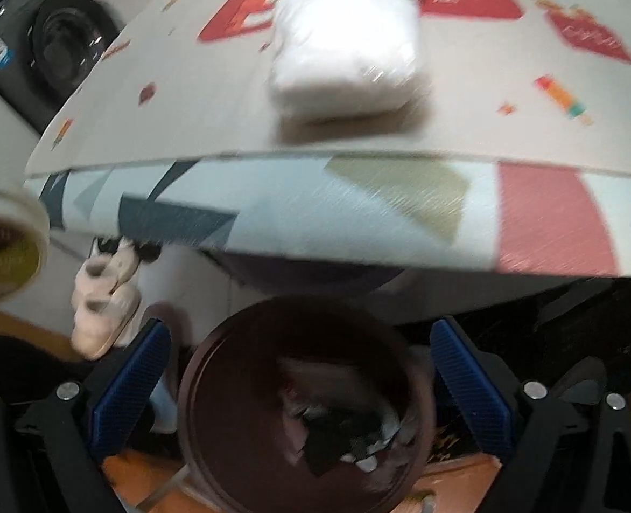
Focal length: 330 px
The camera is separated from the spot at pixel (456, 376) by 9 centimeters.
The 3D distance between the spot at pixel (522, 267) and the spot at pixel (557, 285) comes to 58 centimeters.
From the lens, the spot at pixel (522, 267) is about 15 centimeters away.
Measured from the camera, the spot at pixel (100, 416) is 6 centimeters away.
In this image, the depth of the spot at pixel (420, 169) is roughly 18 centimeters.
